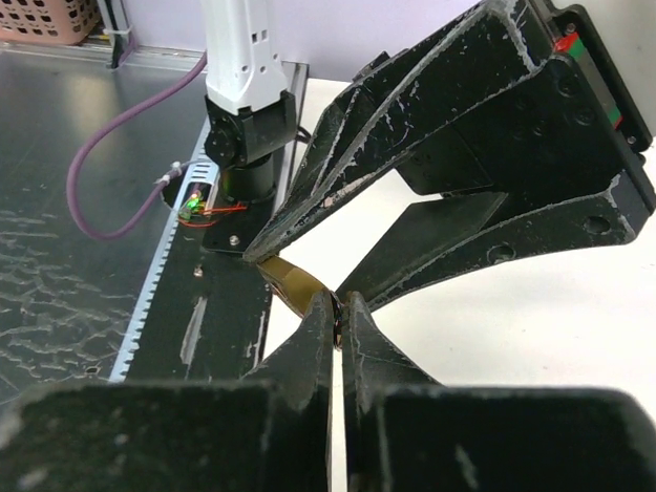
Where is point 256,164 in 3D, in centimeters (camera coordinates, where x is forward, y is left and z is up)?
(50.2, 7.8, 9.0)

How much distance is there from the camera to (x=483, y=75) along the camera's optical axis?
0.120 meters

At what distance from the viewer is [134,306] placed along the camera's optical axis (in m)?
0.455

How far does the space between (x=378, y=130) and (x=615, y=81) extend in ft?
0.224

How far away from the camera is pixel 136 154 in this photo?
59.3 cm

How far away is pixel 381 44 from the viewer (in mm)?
730

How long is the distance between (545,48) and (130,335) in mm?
426

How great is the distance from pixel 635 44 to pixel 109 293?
470mm

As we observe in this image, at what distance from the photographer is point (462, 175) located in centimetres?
18.2

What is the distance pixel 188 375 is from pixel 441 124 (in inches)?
14.12

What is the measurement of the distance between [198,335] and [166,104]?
0.381m

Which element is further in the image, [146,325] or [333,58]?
[333,58]

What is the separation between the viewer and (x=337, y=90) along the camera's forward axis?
0.721m

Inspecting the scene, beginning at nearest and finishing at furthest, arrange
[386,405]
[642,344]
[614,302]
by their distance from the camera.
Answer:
[386,405]
[642,344]
[614,302]

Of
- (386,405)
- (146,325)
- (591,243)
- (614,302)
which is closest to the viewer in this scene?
(386,405)

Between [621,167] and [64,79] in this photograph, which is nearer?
[621,167]

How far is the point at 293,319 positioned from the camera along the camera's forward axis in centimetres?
46.4

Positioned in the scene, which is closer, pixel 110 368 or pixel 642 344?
pixel 110 368

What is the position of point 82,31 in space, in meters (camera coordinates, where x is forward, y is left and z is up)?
(0.734, 0.391, 0.341)

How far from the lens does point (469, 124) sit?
0.520 ft

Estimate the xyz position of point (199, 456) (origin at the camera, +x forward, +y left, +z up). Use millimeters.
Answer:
(31, 9, -14)

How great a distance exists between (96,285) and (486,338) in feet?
1.327

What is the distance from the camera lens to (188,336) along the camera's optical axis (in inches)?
17.25
